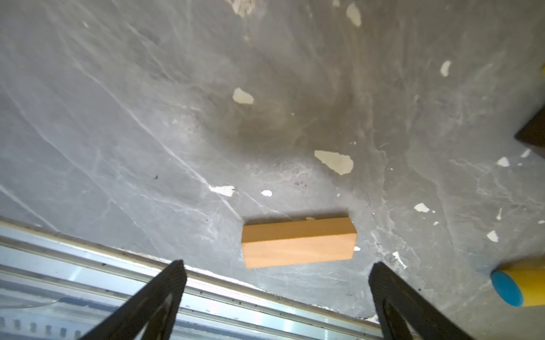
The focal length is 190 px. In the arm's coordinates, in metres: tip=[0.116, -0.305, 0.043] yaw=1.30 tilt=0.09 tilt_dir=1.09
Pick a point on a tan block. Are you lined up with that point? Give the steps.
Tan block: at (297, 242)
Going straight down, the gripper lands at: (268, 214)
Error right in the picture ≈ 0.017 m
Error up in the picture ≈ -0.009 m
Picture right, in the arm's axes = (cos(yaw), sin(yaw)) = (cos(1.30), sin(1.30)) = (0.267, 0.964)
Picture up, in the arm's axes = (-sin(yaw), cos(yaw)) = (-0.964, 0.267)
Move = error right × picture right + error up × picture up = 0.017 × (0.267, 0.964) + (-0.009) × (-0.964, 0.267) = (0.013, 0.014) m
New position = tip + move = (0.116, -0.305) + (0.013, 0.014) = (0.129, -0.291) m
Distance to move = √(0.013² + 0.014²) = 0.019 m
Lined up (within 0.02 m)? 0.019 < 0.02, so yes
